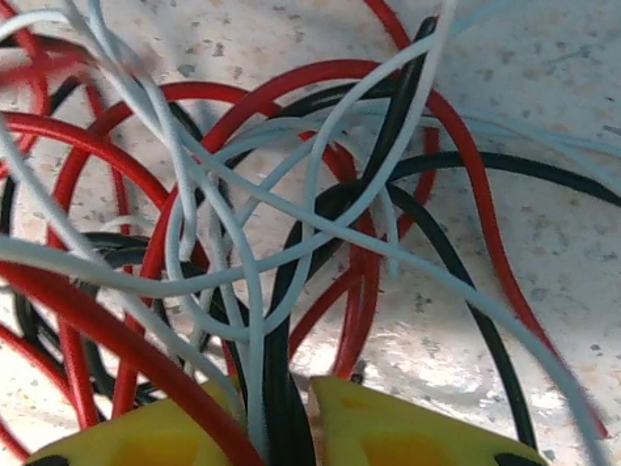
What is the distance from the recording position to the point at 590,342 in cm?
12.0

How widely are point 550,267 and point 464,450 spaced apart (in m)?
0.064

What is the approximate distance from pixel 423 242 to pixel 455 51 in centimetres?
4.3

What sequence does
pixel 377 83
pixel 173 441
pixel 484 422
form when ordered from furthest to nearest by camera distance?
pixel 484 422, pixel 377 83, pixel 173 441

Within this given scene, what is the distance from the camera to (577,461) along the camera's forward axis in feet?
0.413

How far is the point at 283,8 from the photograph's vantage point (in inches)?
4.57

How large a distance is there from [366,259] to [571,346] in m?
0.050

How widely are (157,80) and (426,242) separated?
77 millimetres

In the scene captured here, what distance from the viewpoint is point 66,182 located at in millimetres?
124

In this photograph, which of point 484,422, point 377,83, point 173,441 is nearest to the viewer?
point 173,441

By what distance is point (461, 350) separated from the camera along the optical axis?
0.412 ft

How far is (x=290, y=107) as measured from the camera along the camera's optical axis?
0.114 meters

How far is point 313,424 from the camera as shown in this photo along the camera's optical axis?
0.083 meters

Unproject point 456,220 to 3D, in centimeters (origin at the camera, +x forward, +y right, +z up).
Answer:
(11.9, 3.3, 0.3)

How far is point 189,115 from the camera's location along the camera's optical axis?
0.405 feet

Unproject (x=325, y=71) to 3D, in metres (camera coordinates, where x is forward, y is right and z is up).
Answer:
(0.111, 0.003, 0.035)

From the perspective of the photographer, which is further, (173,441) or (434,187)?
(434,187)

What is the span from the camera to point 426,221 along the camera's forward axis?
0.113 metres

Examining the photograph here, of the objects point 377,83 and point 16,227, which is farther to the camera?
point 16,227

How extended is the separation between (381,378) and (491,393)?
2.6 centimetres

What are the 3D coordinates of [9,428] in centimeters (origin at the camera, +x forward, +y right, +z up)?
(15.7, -9.6, -6.2)

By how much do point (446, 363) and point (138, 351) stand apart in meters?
0.092

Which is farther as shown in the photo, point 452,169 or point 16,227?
point 16,227
